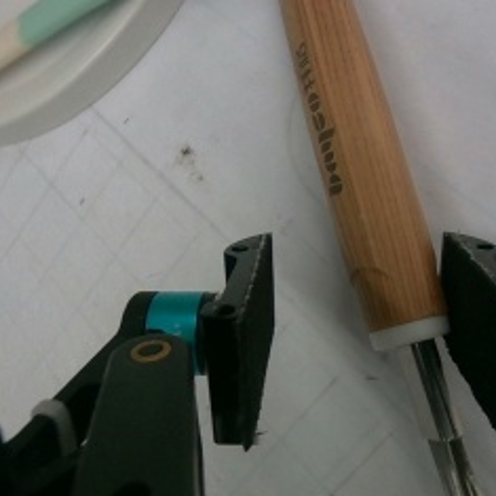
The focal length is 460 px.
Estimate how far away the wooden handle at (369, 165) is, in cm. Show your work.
True span: about 1.9 cm
Edges: (324, 178), (401, 156)
Span in pixels = sqrt((401 - 324)^2 + (178 - 156)^2) = 80 px
Depth = focal length * true span / span in pixels = 460 * 1.9 / 80 = 10.9 cm
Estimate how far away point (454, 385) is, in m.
0.100
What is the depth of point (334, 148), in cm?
11.0
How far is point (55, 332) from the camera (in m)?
0.156
